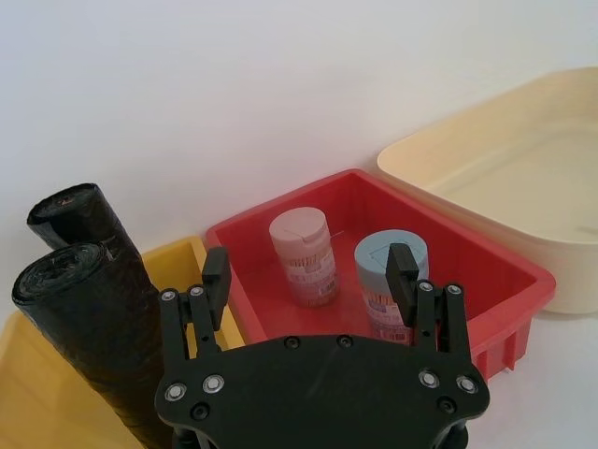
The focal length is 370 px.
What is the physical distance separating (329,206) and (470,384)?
1.055 ft

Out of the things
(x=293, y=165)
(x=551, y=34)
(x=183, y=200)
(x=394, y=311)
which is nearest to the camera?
(x=394, y=311)

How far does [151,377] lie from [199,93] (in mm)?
236

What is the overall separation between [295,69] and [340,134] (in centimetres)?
8.7

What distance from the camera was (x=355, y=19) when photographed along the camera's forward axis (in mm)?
372

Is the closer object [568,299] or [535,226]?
[568,299]

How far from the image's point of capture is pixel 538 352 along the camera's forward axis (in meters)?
0.27

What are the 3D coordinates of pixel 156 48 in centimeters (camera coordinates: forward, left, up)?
(29.9, 11.6, 14.5)

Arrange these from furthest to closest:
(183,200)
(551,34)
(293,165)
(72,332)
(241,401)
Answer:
(551,34)
(293,165)
(183,200)
(72,332)
(241,401)

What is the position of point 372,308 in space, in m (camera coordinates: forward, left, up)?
(0.270, -0.054, -0.060)

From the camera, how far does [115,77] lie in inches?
11.50

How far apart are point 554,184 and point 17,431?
0.58 metres

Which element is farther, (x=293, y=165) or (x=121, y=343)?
(x=293, y=165)

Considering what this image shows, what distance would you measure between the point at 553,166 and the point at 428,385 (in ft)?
1.61

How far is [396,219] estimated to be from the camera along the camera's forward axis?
35.6 centimetres

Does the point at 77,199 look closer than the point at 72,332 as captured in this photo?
No

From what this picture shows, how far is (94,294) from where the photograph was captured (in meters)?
0.17

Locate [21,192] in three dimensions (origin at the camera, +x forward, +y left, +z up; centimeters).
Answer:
(28.7, 21.8, 2.6)

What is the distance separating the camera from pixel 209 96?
0.33 m

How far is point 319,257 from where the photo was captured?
316 mm

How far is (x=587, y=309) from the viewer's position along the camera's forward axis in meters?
0.27

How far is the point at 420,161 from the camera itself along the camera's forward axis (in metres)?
0.46

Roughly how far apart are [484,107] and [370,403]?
50.2cm
